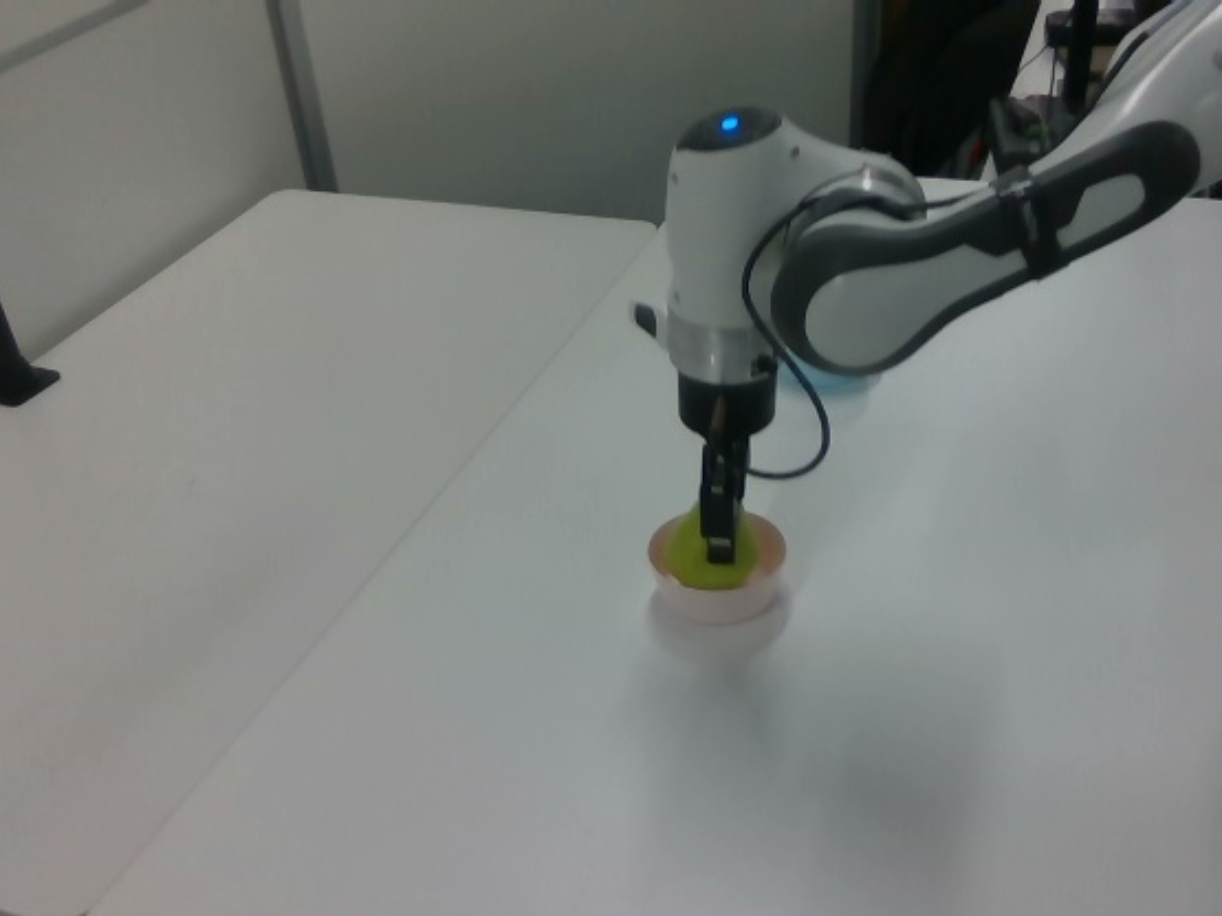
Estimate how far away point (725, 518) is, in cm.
100.7
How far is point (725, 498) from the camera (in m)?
0.990
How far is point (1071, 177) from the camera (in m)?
0.773
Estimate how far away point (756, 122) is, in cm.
86.6
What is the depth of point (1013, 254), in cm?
79.5
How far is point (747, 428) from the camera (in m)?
0.990
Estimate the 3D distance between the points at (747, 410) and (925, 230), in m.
0.221
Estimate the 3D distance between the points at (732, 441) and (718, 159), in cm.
22.0
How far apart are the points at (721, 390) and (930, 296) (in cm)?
21.9
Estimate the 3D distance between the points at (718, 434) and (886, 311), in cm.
21.2
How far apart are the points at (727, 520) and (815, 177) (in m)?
0.263
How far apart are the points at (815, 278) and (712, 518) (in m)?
0.250
